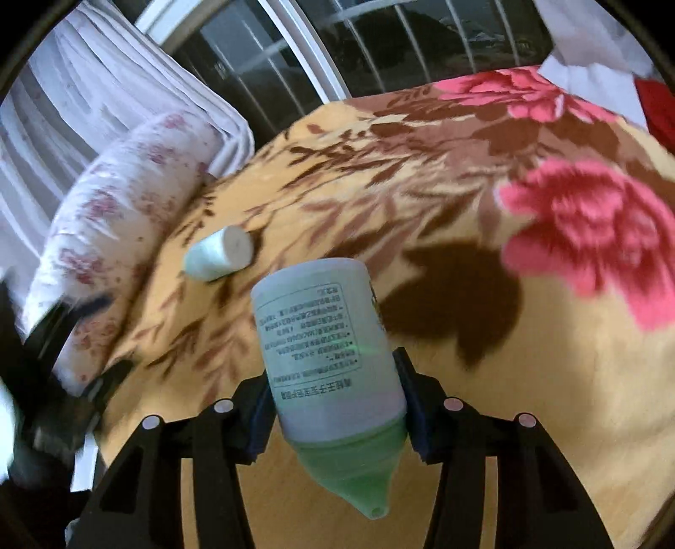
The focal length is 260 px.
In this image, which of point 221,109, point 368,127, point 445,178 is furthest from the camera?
point 221,109

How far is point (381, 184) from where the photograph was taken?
23.9 centimetres

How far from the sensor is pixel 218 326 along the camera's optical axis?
23.2cm

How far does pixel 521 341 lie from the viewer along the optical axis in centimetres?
11.7

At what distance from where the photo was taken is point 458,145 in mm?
230

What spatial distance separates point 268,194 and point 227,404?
1.092ft

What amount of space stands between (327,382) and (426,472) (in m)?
0.076

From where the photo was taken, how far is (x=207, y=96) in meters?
0.392

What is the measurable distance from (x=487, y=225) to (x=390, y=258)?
77 mm

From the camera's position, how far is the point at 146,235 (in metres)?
0.382

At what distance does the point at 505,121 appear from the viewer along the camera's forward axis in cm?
21.7

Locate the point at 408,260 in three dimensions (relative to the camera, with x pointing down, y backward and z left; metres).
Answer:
(-0.023, -0.180, -0.049)

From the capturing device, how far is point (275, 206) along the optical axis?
30.4 centimetres

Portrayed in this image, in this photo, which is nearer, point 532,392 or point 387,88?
point 532,392

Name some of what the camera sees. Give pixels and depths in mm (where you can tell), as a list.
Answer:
- barred window (380, 51)
- white curtain (85, 97)
- pale green bottle (325, 351): 81 mm
- orange blanket (549, 401): 91 mm

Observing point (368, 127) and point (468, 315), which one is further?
point (368, 127)

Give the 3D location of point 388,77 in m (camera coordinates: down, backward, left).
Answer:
(-0.482, -0.426, -0.109)

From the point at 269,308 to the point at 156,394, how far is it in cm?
21.2
